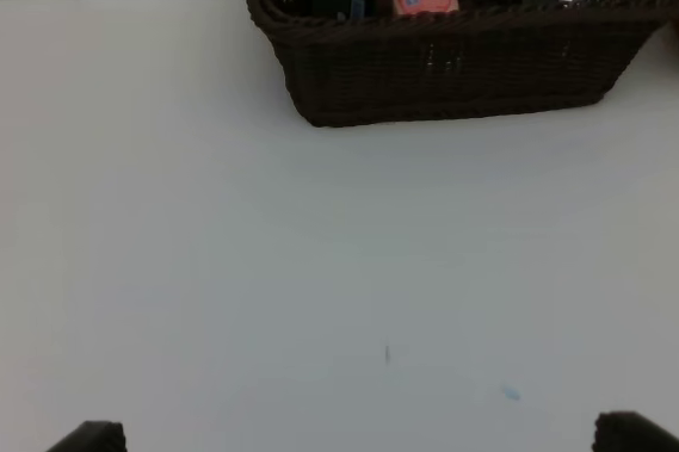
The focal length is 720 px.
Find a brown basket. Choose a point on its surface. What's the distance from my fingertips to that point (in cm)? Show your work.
Where the fingertips would meet: at (359, 440), depth ≈ 12.4 cm
Brown basket: at (452, 63), depth ≈ 34.8 cm
Forward = object depth − fingertip depth = 34.8 − 12.4 = 22.4 cm
Right of the fingertips ≈ 5.1 cm
Down from the fingertips ≈ -12.6 cm
Distance = √(forward² + right² + down²) = √(22.4² + 5.1² + (-12.6)²) = 26.2 cm
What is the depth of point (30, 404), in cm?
28.4
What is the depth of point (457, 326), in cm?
31.1
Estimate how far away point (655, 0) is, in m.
0.338
